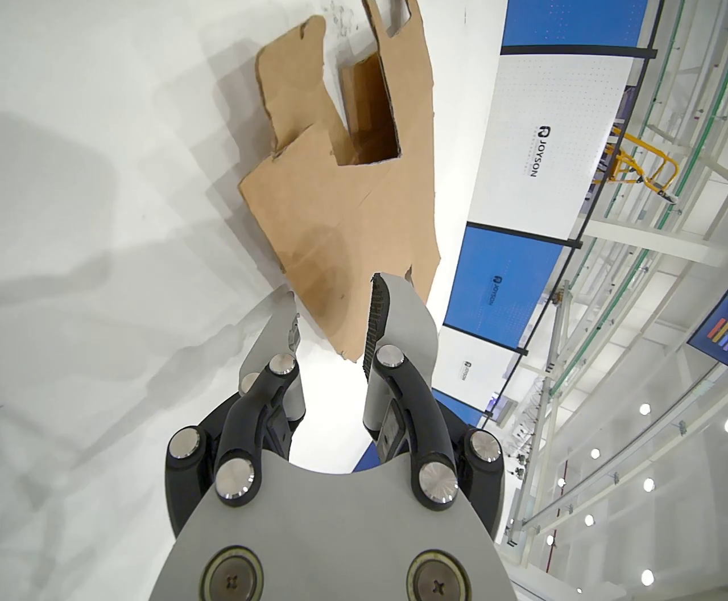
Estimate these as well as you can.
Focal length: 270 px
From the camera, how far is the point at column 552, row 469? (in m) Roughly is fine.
roughly 5.41m

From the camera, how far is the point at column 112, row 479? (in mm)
roughly 98mm

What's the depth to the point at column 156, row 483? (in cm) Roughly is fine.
roughly 12cm

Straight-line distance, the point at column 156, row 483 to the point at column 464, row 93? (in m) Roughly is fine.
roughly 0.38m

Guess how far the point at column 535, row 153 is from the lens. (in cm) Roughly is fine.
roughly 214cm

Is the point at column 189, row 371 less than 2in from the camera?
nope

